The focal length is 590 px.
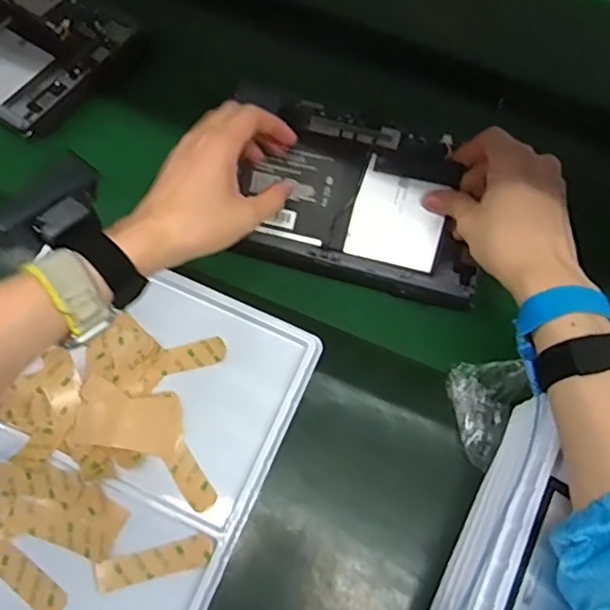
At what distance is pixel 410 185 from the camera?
492mm

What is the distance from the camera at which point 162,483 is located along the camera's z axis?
42.9cm

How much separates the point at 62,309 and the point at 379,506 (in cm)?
26.9

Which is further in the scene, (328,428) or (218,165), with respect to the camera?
(328,428)

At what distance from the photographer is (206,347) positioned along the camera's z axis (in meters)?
0.461

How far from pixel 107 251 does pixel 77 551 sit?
211 mm

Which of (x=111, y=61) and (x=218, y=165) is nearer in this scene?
(x=218, y=165)

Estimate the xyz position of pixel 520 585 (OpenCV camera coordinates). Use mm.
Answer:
(127, 165, 360)

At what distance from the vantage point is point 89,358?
1.511 feet

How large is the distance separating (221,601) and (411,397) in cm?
20.3

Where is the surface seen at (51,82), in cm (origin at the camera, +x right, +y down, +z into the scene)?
(-23.6, -20.8, 54.1)

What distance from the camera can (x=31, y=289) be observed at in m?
0.331

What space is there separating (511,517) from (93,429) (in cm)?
29.3

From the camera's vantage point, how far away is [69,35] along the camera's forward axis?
1.848 feet

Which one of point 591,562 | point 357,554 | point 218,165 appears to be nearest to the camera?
point 591,562

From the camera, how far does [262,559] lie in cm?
42.4

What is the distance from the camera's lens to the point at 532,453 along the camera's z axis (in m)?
0.393

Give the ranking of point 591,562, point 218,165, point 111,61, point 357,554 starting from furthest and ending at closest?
point 111,61 > point 357,554 > point 218,165 > point 591,562

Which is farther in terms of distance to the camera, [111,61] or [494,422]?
[111,61]

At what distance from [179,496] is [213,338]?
0.388ft

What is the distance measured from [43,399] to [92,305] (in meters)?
0.130

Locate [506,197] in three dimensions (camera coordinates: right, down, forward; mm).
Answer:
(138, -74, 411)

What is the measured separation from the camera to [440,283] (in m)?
0.495
